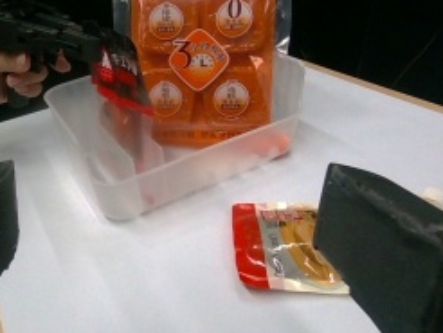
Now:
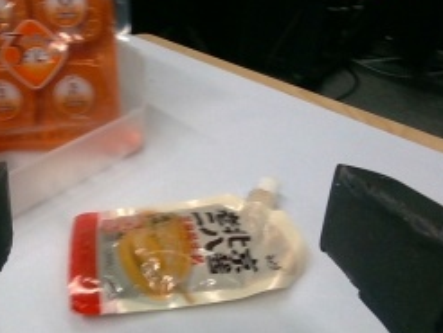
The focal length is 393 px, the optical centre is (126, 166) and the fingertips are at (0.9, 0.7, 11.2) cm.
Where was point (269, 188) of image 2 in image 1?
[436, 197]
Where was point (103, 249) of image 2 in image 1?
[266, 233]
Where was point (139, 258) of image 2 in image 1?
[303, 245]
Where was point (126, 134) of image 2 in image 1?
[277, 138]
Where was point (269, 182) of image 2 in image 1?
[436, 193]
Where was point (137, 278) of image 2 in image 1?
[302, 261]
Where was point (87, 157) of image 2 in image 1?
[237, 156]
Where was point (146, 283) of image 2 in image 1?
[311, 268]
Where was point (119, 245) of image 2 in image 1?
[283, 232]
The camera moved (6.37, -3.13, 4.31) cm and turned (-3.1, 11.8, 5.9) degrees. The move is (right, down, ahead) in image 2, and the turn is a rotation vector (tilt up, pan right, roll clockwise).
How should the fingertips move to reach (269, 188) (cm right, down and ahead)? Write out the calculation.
Match in image 1: (436, 197)
Lens distortion: small
With the camera's turn undone = (436, 197) rotated by (3.1, -11.8, -5.9) degrees = (322, 149)
Parallax in x = 322 - 269 = 53 px
Pixels from centre = 322 - 126 = 196 px
Depth = (focal length * move right - pixels from centre * move ahead) / parallax = (393 * 6.37 - 196 * 4.31) / 53 = (2503.41 - 844.76) / 53 = 1658.65 / 53 = 31.3 cm
Right of the camera = (x - centre x) * depth / focal length = (269 - 126) * 31.3 / 393 = 11.4 cm
Down from the camera = (y - centre y) * depth / focal length = (188 - 166) * 31.3 / 393 = 1.8 cm
From the fingertips = (right, down, depth) - fingertips = (11.4, 1.8, 31.3) - (0.9, 0.7, 11.2) = (10.5, 1.1, 20.1) cm
Between the fingers? no
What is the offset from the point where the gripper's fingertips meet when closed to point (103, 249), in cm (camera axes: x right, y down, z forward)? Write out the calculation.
Match in image 1: (266, 233)
Lens distortion: small
With the camera's turn undone = (266, 233) rotated by (3.1, -11.8, -5.9) degrees = (184, 199)
Parallax in x = 184 - 103 = 81 px
Pixels from centre = 184 - 126 = 58 px
Depth = (focal length * move right - pixels from centre * move ahead) / parallax = (393 * 6.37 - 58 * 4.31) / 81 = (2503.41 - 249.98) / 81 = 2253.43 / 81 = 27.8 cm
Right of the camera = (x - centre x) * depth / focal length = (103 - 126) * 27.8 / 393 = -1.6 cm
Down from the camera = (y - centre y) * depth / focal length = (249 - 166) * 27.8 / 393 = 5.9 cm
From the fingertips = (right, down, depth) - fingertips = (-1.6, 5.9, 27.8) - (0.9, 0.7, 11.2) = (-2.5, 5.2, 16.6) cm
Between the fingers? no
